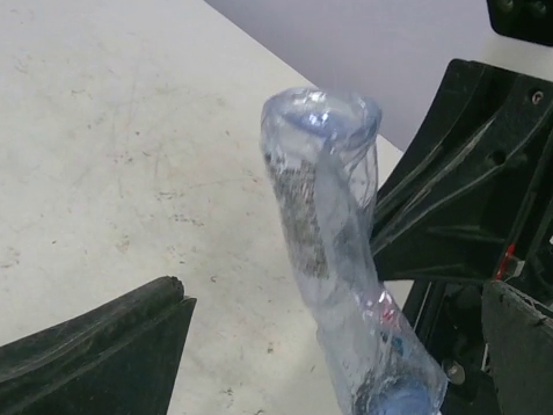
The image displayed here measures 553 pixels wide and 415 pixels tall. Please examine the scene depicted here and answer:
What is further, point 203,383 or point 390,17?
point 390,17

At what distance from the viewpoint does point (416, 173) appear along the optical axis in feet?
0.745

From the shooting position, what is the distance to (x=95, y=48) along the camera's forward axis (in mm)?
608

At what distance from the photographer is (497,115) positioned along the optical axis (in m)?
0.219

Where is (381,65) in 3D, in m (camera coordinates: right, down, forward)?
(0.163, -0.217, 0.762)

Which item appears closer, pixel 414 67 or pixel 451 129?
pixel 451 129

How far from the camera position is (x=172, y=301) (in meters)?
0.139

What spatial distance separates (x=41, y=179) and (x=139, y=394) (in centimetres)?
38.7

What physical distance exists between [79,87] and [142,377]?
493 mm

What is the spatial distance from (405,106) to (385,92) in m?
0.038

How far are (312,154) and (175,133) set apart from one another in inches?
17.53

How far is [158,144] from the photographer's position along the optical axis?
21.58 inches

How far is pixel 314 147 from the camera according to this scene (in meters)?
0.144

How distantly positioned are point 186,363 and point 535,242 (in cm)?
28.0

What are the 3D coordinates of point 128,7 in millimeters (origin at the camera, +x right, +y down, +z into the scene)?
(-187, -257, 688)

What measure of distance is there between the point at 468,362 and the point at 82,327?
19.37 inches

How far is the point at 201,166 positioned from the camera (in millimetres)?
553

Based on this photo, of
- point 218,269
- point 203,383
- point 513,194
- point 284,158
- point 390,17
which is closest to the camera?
point 284,158

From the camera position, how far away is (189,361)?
0.404 m

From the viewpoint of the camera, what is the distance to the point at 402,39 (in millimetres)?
729

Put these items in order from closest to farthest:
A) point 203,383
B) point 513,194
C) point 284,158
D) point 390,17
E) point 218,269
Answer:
point 284,158 < point 513,194 < point 203,383 < point 218,269 < point 390,17

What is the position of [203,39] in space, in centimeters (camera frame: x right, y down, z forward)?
(-9.6, -22.8, 71.6)

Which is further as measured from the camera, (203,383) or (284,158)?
(203,383)
